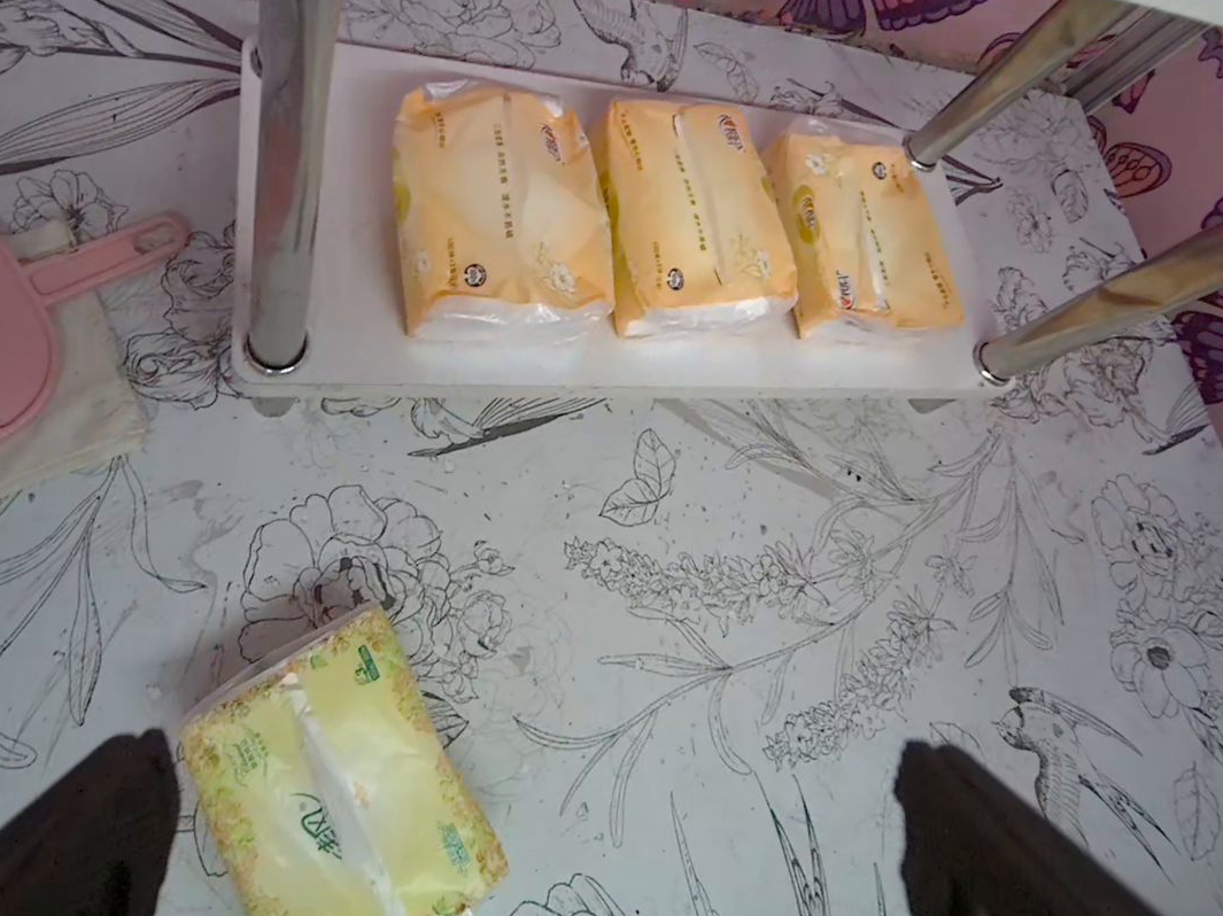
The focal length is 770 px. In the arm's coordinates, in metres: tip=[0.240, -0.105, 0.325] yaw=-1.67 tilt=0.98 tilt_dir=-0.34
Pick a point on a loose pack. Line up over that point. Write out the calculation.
Loose pack: at (343, 806)
Spot straight below the gripper: (325, 770)
Gap right in the image ~ 0.009 m
Gap up in the image ~ -0.013 m
Image right, in the arm's axes = (cos(yaw), sin(yaw)) = (cos(-1.67), sin(-1.67)) = (-0.099, -0.995)
Image up, in the arm's axes = (-sin(yaw), cos(yaw)) = (0.995, -0.099)
Move = gap right * image right + gap up * image up = 0.009 * (-0.099, -0.995) + (-0.013) * (0.995, -0.099) = (-0.014, -0.008) m
New position = tip + move = (0.240, -0.105) + (-0.014, -0.008) = (0.226, -0.113) m
Distance to move = sqrt((-0.014)**2 + (-0.008)**2) = 0.016 m
Lined up already (within 0.02 m)? 0.016 < 0.02, so yes
